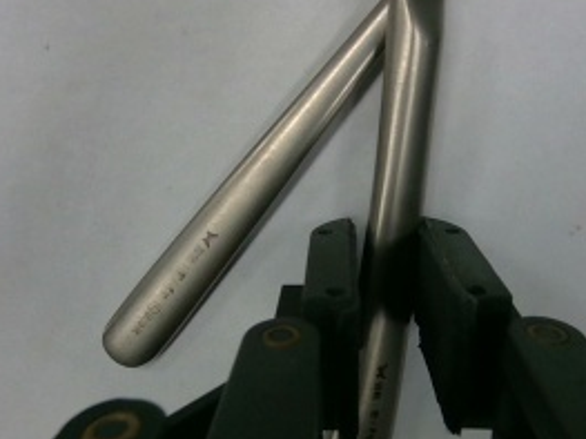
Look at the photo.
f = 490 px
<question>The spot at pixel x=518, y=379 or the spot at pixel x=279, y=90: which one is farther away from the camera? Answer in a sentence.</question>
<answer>Of the spot at pixel x=518, y=379 and the spot at pixel x=279, y=90, the one with the larger depth is the spot at pixel x=279, y=90.</answer>
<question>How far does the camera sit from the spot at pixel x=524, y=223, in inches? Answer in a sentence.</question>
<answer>Seen from the camera, the spot at pixel x=524, y=223 lies at a depth of 4.1 in.</answer>
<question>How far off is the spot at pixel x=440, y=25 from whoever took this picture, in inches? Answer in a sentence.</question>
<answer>From where the picture was taken, the spot at pixel x=440, y=25 is about 3.9 in away.</answer>
